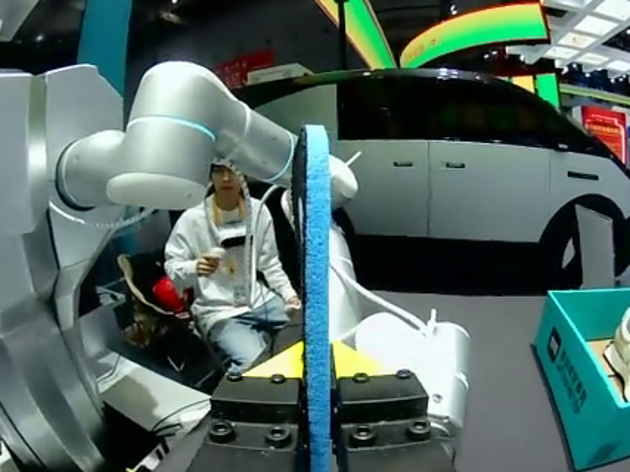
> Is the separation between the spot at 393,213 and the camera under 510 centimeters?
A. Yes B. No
A. Yes
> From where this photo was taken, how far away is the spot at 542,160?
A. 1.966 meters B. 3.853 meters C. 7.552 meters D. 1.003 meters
A. 1.966 meters
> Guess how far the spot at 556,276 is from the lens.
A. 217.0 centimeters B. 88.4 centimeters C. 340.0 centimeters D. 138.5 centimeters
A. 217.0 centimeters
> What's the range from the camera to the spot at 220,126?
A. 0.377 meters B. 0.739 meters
A. 0.377 meters
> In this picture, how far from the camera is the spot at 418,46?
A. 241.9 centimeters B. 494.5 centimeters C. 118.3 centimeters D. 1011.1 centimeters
B. 494.5 centimeters
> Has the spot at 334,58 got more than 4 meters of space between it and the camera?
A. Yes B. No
A. Yes
